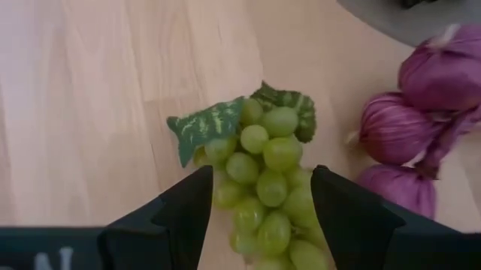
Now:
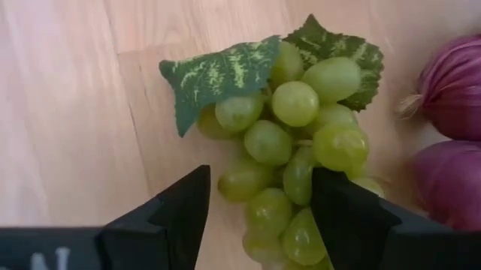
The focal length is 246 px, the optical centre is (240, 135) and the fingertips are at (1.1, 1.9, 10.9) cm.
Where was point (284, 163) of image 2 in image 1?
[255, 178]
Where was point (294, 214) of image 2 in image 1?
[265, 215]
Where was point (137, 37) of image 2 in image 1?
[157, 91]
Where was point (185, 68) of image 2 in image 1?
[184, 122]
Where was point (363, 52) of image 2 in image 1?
[302, 100]
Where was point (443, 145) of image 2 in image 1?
[370, 167]
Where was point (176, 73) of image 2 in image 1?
[178, 126]
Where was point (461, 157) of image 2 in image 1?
[379, 175]
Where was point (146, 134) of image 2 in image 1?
[161, 163]
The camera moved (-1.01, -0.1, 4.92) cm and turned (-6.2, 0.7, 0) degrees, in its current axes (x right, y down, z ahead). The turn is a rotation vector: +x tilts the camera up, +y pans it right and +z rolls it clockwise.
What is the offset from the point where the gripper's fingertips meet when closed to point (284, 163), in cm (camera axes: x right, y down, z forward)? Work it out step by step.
Same point in image 1: (255, 178)
Lens distortion: small
With the camera's turn undone = (255, 178) rotated by (6.2, -0.7, 0) degrees = (252, 151)
Shift in x = 252 − 284 = -32 px
Pixels from centre = 252 − 240 = 12 px
Depth = (focal length × move right − pixels from centre × move ahead) ÷ shift = (246 × (-1.01) − 12 × 4.92) ÷ (-32) = (-248.46 − 59.04) ÷ (-32) = -307.5 ÷ (-32) = 9.6 cm
Right of the camera = (x − centre x) × depth ÷ focal length = (284 − 240) × 9.6 ÷ 246 = 1.7 cm
Down from the camera = (y − centre y) × depth ÷ focal length = (163 − 135) × 9.6 ÷ 246 = 1.1 cm
Offset = (right, down, depth) − fingertips = (1.7, 1.1, 9.6) − (1.1, 1.9, 10.9) = (0.6, -0.8, -1.3) cm
Would the fingertips close on that exact spot? maybe
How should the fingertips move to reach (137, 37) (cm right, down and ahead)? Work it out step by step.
Same point in image 1: (157, 91)
Lens distortion: small
With the camera's turn undone = (157, 91) rotated by (6.2, -0.7, 0) degrees = (151, 63)
Shift in y = 63 − 37 = 26 px
Pixels from centre = 63 − 135 = -72 px
Depth = (focal length × move down − pixels from centre × move ahead) ÷ shift = (246 × (-0.1) − (-72) × 4.92) ÷ 26 = (-24.6 − (-354.24)) ÷ 26 = 329.64 ÷ 26 = 12.7 cm
Right of the camera = (x − centre x) × depth ÷ focal length = (137 − 240) × 12.7 ÷ 246 = -5.3 cm
Down from the camera = (y − centre y) × depth ÷ focal length = (37 − 135) × 12.7 ÷ 246 = -5.1 cm
Offset = (right, down, depth) − fingertips = (-5.3, -5.1, 12.7) − (1.1, 1.9, 10.9) = (-6.4, -7.0, 1.8) cm
Would the fingertips close on that exact spot? no
